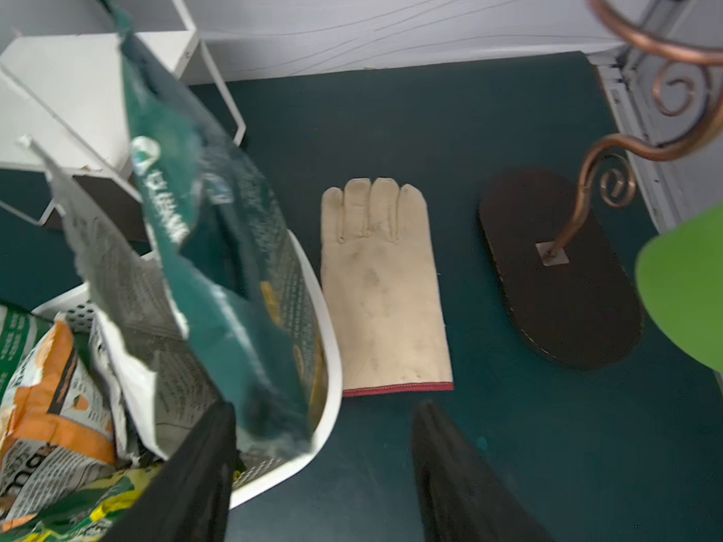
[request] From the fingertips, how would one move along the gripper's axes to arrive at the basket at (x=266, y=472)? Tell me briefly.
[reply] Estimate: 0.042 m left, 0.222 m down and 0.117 m forward.
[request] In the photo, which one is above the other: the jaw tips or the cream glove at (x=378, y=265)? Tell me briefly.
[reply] In the photo, the cream glove at (x=378, y=265) is above the jaw tips.
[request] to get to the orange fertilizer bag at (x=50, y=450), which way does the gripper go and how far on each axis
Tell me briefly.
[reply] 0.217 m left, 0.189 m down and 0.113 m forward, gripper frame.
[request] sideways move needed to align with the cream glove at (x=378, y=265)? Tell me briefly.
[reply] It comes to 0.077 m right.
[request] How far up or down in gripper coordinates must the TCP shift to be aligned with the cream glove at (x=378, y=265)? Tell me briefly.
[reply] The gripper should go 0.135 m down.
